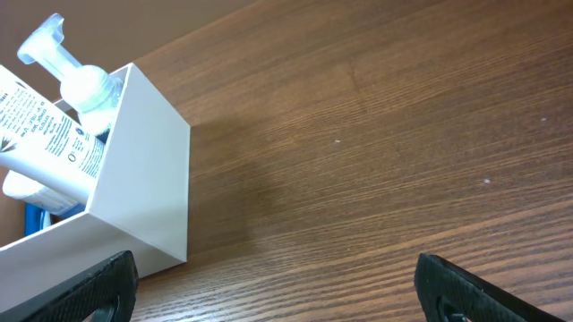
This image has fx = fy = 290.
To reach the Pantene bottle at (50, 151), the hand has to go left.
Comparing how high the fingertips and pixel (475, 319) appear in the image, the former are higher.
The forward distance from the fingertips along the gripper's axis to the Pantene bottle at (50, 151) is 4.5 in.
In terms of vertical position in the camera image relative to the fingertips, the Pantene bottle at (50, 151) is further up.
